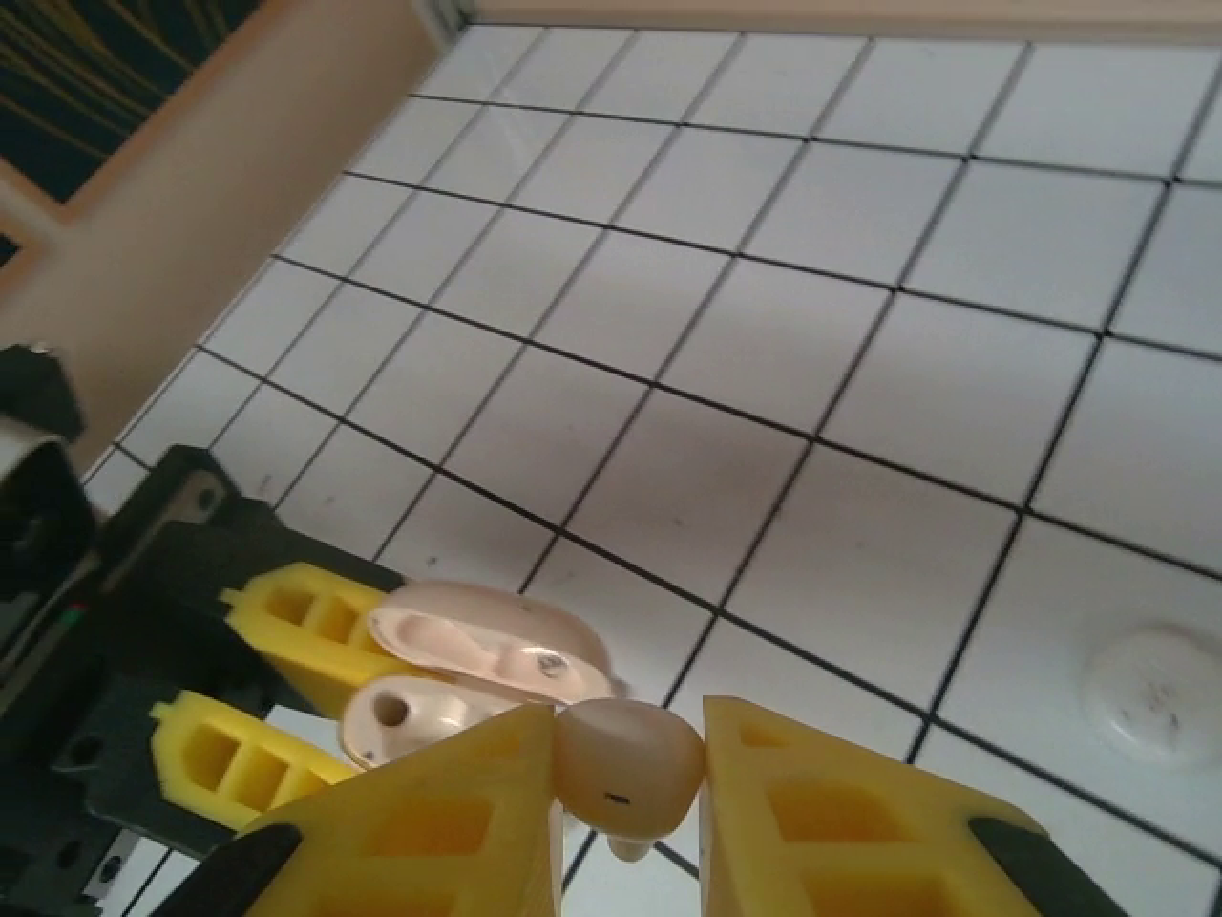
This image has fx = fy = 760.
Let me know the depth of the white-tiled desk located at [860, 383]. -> approx. 0.386m
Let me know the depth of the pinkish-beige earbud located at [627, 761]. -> approx. 0.081m
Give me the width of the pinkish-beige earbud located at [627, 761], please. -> approx. 0.017m
